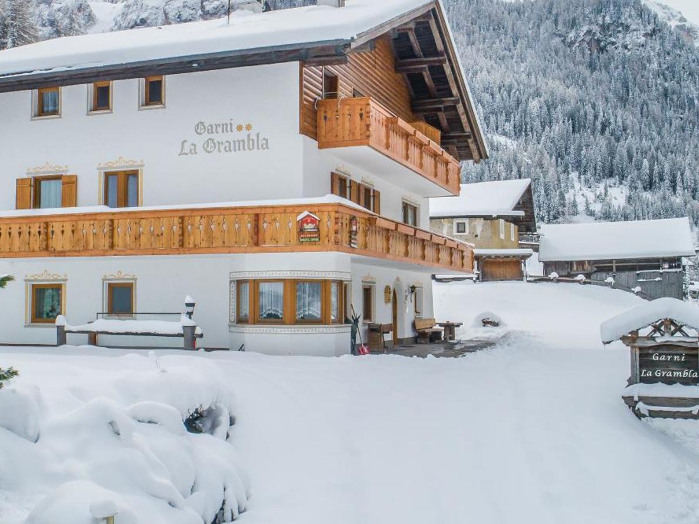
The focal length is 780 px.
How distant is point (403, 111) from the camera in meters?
30.4

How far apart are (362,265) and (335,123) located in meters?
5.19

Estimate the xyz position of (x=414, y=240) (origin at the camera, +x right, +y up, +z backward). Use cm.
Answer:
(218, 73, -2624)

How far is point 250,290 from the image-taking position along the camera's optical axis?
2074 centimetres

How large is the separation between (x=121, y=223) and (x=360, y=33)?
321 inches

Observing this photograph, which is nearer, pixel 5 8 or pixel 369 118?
pixel 369 118

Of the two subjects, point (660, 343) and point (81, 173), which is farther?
point (81, 173)

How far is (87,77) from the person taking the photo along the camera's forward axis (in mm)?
21451

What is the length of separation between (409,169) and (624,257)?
52334 millimetres

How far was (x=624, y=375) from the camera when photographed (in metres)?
20.8

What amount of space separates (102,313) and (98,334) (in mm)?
1278

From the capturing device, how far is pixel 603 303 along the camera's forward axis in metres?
51.9

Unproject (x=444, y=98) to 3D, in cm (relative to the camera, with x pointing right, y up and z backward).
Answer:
(377, 654, -3127)

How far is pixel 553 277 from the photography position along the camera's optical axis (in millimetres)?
59989

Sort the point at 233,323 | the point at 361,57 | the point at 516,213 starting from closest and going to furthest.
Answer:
1. the point at 233,323
2. the point at 361,57
3. the point at 516,213

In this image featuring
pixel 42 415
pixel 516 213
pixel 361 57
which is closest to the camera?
pixel 42 415

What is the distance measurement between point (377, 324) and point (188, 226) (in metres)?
6.21

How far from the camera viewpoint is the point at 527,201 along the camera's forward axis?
67857mm

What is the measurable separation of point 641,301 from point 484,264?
1357 cm

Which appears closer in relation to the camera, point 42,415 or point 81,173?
point 42,415

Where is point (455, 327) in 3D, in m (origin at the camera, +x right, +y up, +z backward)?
(4.49, -2.80, -33.62)

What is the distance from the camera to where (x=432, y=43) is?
2818 centimetres

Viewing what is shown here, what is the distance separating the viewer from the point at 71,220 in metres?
21.5
